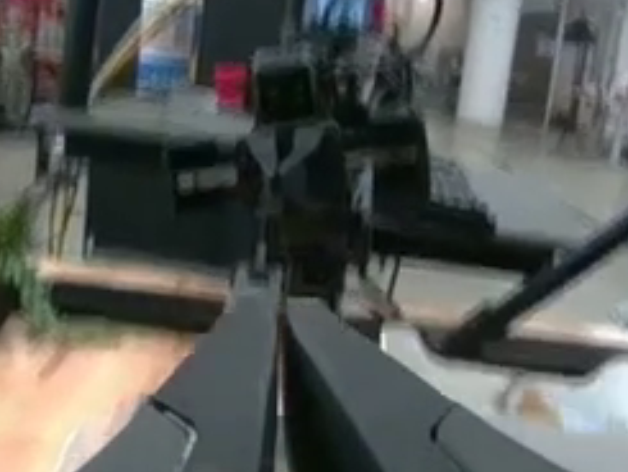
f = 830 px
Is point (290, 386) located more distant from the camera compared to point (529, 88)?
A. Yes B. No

B

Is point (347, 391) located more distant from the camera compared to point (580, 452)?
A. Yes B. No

B

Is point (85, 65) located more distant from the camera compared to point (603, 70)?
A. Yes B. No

B

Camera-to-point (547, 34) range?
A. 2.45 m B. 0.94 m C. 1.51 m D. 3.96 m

D

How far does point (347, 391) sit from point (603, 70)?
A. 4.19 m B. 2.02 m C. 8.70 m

A

